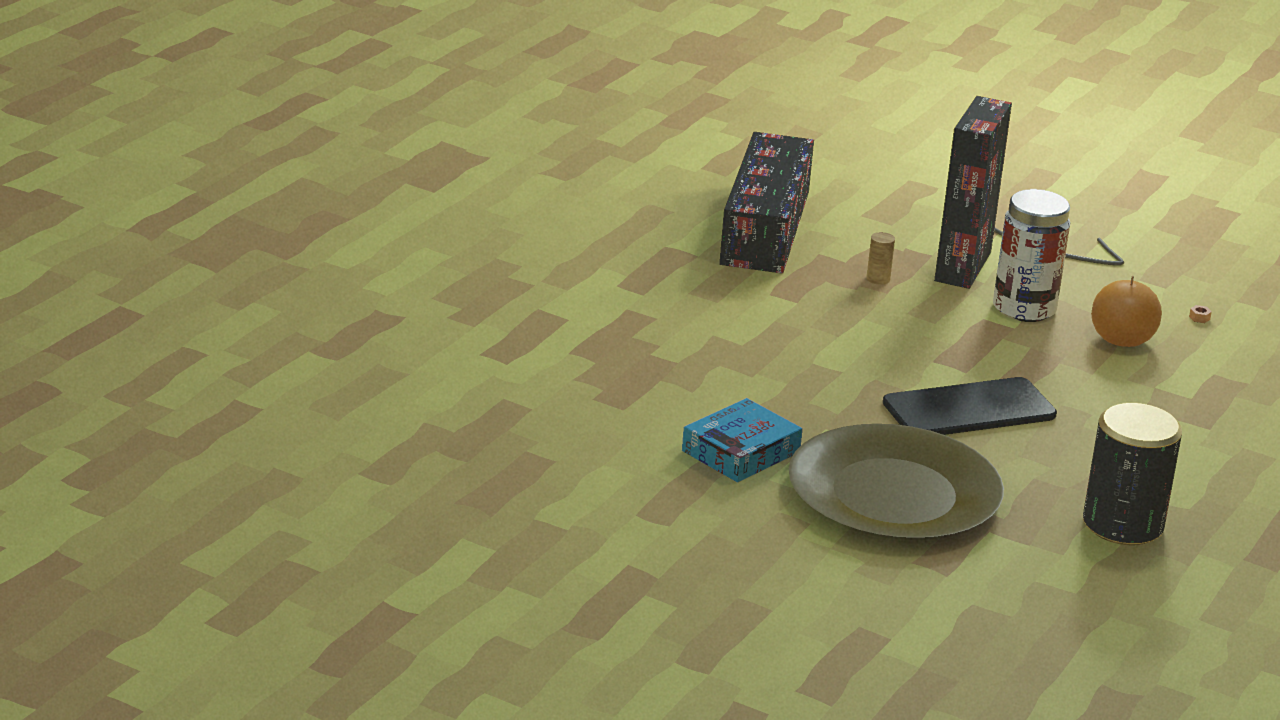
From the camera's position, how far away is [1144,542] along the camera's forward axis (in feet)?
7.86

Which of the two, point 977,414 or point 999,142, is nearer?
point 977,414

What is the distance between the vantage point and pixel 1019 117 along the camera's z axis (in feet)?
10.59

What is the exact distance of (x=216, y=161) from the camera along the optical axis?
9.783 feet

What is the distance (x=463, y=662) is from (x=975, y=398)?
2.181 ft

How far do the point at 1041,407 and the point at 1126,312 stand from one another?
0.17 metres

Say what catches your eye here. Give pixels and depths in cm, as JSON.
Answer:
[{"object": "jar", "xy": [1032, 255], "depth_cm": 272.0}, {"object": "nut", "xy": [1200, 314], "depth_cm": 278.1}]

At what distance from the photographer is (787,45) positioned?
11.094 feet

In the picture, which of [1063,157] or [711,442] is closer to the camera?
[711,442]

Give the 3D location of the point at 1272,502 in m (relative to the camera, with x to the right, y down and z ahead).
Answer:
(0.589, 0.133, 2.479)

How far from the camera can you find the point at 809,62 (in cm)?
333.7

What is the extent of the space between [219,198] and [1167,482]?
1.10m

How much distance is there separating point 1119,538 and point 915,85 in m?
1.03

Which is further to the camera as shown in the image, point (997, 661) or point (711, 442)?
point (711, 442)

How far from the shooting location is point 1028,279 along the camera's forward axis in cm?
273.4

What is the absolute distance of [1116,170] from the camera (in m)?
3.11

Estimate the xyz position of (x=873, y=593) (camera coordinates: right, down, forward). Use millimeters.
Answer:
(202, 202, 2306)

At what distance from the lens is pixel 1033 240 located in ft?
8.90
